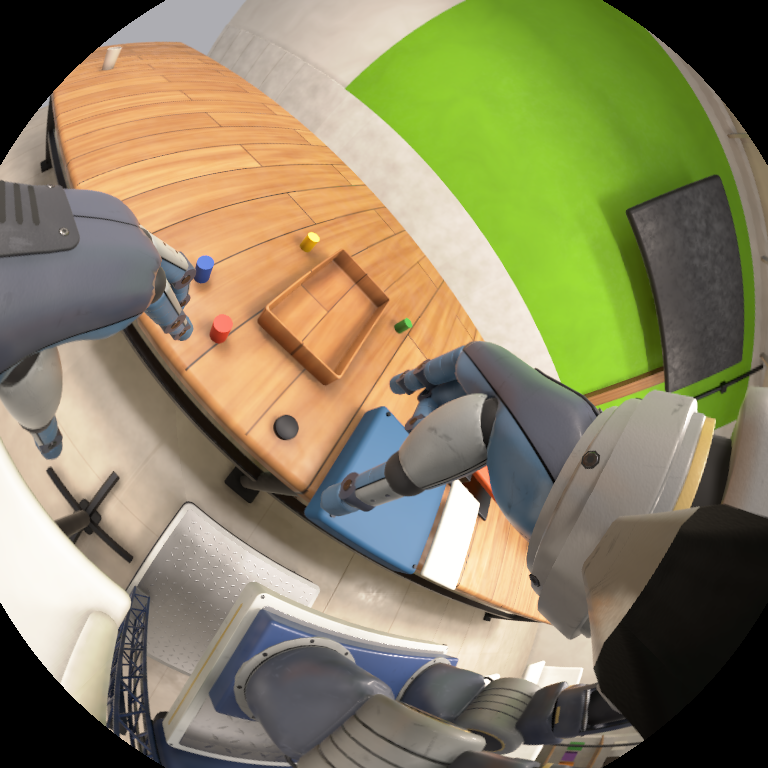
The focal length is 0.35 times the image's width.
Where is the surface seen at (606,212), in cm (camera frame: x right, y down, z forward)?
(141.9, -109.4, 101.5)

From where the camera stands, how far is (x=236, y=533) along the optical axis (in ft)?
2.675

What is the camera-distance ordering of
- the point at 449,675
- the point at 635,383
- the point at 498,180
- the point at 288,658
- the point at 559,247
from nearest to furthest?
the point at 288,658
the point at 449,675
the point at 498,180
the point at 559,247
the point at 635,383

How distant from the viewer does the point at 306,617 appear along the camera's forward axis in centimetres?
23.2

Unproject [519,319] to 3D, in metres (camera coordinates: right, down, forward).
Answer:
(1.030, -0.490, 1.804)

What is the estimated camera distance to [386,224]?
786 millimetres

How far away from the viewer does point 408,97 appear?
1.008m

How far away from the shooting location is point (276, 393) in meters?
0.372

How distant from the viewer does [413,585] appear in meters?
1.300

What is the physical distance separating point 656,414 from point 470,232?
6.292 ft

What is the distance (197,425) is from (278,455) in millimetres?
498

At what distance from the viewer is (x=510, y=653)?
1781 mm

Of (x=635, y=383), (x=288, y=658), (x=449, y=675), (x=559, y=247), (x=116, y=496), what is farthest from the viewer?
(x=635, y=383)

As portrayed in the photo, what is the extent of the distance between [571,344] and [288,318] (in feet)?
6.872

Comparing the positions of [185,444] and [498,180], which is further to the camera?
[498,180]

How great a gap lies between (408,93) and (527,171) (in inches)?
37.16

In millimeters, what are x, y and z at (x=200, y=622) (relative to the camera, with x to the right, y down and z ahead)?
(-588, 764, 454)

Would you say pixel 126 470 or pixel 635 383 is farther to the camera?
pixel 635 383

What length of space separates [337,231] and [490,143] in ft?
4.726

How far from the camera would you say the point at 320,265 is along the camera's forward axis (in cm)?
45.2

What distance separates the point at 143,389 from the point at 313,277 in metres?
0.842

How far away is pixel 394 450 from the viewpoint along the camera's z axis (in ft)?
1.403

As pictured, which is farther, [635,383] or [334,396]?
[635,383]
